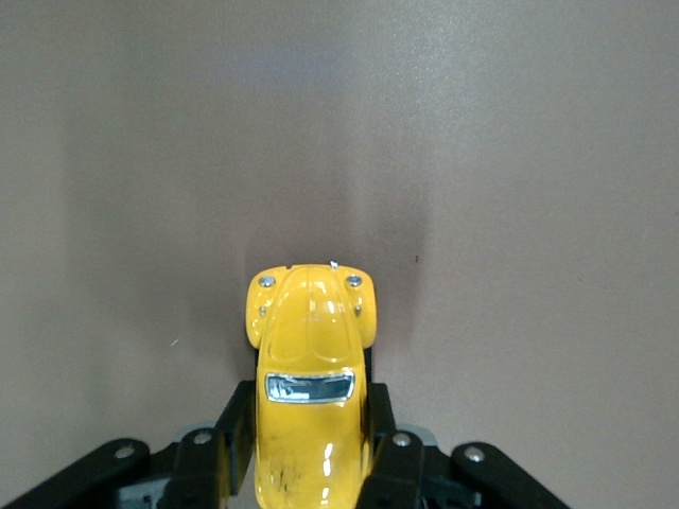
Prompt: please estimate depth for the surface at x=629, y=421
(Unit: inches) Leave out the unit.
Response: 6.8

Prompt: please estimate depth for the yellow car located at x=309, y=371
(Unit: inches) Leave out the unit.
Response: 5.2

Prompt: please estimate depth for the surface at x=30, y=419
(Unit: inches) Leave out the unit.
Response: 6.5

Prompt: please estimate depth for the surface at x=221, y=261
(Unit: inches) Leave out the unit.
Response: 6.3

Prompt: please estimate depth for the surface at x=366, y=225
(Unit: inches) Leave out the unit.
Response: 6.3

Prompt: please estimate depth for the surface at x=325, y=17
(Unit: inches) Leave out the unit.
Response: 5.9

